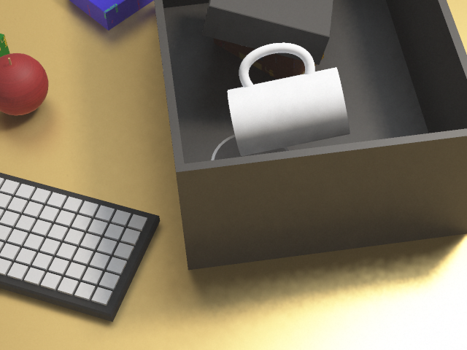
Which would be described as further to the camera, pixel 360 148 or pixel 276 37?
pixel 276 37

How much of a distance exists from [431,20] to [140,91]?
35.4cm

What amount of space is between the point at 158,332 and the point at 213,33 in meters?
0.328

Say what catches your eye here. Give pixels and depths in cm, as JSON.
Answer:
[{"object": "mug", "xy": [287, 105], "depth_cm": 101.6}]

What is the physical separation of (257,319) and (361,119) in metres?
0.285

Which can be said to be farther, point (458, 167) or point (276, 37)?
point (276, 37)

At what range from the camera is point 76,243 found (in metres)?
1.086

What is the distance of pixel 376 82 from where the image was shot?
4.032 ft

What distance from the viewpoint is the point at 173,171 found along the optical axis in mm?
1161

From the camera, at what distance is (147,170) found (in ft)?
3.818

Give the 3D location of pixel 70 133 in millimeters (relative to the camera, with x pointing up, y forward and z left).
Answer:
(48, 1199, 189)

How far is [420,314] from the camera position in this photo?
1.043m

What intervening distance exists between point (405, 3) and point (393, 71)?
0.271 feet

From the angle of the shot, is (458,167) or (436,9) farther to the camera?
(436,9)

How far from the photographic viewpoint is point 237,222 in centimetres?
102.4

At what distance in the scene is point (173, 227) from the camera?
1.116m

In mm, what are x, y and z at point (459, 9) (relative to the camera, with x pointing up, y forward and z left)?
(209, 1302, -284)

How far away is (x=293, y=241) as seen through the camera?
1.066 meters
